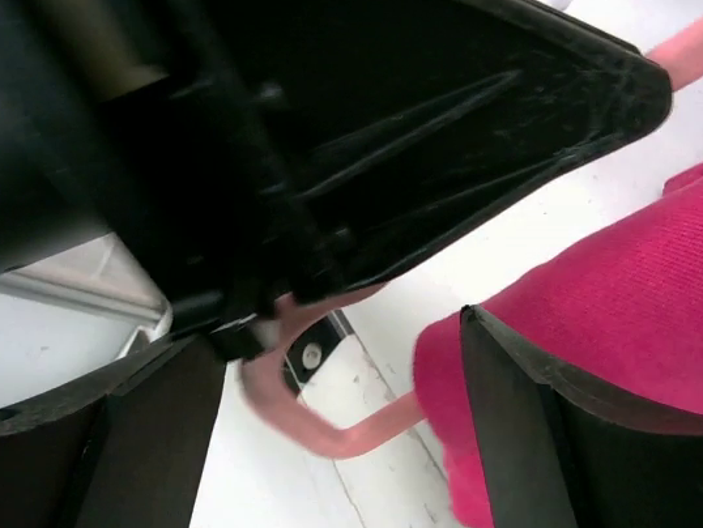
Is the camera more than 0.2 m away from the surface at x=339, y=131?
No
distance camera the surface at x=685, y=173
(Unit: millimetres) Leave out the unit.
349
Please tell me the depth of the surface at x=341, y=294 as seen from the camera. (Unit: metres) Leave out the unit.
0.103
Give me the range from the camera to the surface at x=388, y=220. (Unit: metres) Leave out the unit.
0.103
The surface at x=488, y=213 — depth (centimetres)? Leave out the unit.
10.4
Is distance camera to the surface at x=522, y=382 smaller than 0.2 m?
Yes
